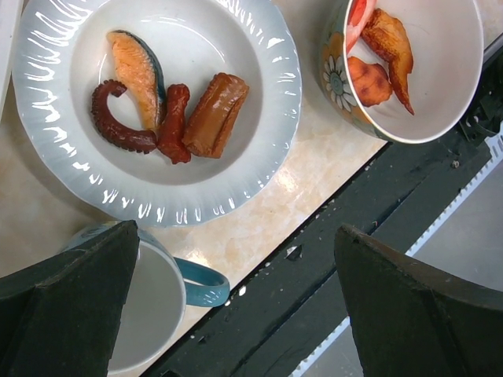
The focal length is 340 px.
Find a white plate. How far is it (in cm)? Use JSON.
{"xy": [209, 37], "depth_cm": 28.0}
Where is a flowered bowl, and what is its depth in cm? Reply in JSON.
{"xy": [448, 46], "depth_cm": 32.0}
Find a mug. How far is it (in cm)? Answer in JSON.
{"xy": [161, 294], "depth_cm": 20.6}
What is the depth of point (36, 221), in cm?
26.3
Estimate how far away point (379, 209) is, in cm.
37.5
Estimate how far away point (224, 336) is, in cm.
32.9
